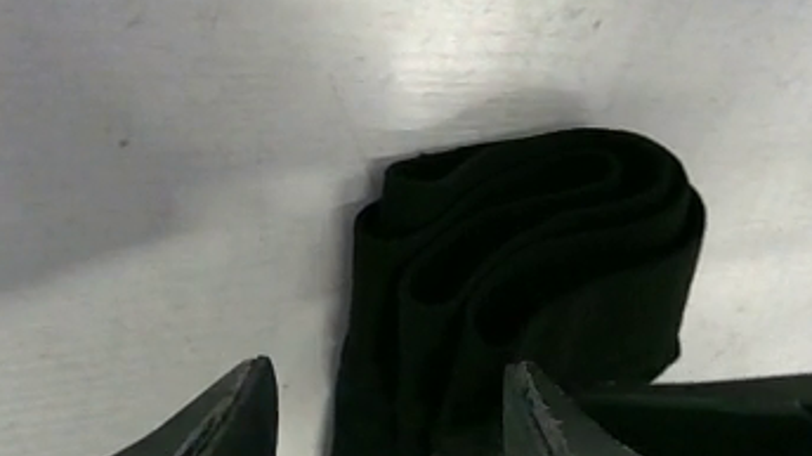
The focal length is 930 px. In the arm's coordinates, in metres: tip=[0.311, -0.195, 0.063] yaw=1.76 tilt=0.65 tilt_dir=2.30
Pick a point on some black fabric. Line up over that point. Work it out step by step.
Black fabric: at (548, 249)
Going straight down, the gripper lands at: (262, 240)
Offset right in the picture ≈ 0.055 m
Offset up in the picture ≈ -0.007 m
Picture right, in the arm's axes = (cos(yaw), sin(yaw)) = (cos(1.76), sin(1.76)) = (-0.188, 0.982)
Picture up, in the arm's axes = (-sin(yaw), cos(yaw)) = (-0.982, -0.188)
Move = offset right × picture right + offset up × picture up = 0.055 × (-0.188, 0.982) + (-0.007) × (-0.982, -0.188) = (-0.003, 0.055) m
Goal = tip + move = (0.311, -0.195) + (-0.003, 0.055) = (0.308, -0.140) m
Distance to move = √((-0.003)² + 0.055²) = 0.055 m
Lined up already (within 0.02 m)? 0.055 ≥ 0.02, so no
